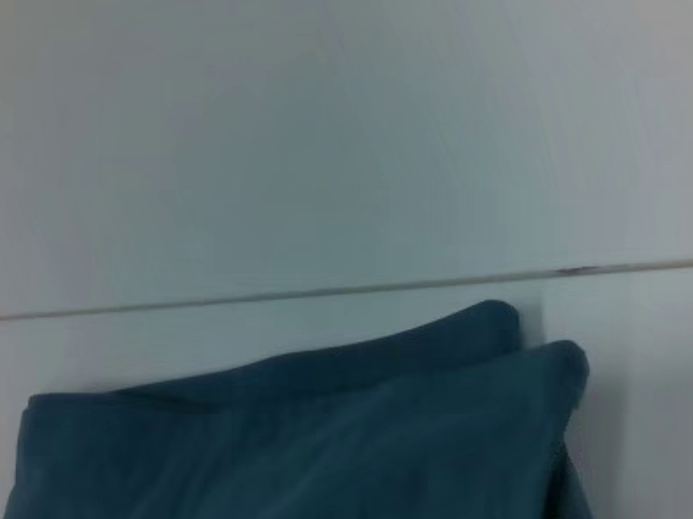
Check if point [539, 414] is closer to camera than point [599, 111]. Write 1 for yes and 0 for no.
1
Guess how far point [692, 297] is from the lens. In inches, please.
15.1in
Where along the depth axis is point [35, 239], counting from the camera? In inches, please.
22.8in
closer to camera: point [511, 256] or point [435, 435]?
point [435, 435]
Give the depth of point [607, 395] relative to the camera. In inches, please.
14.9in
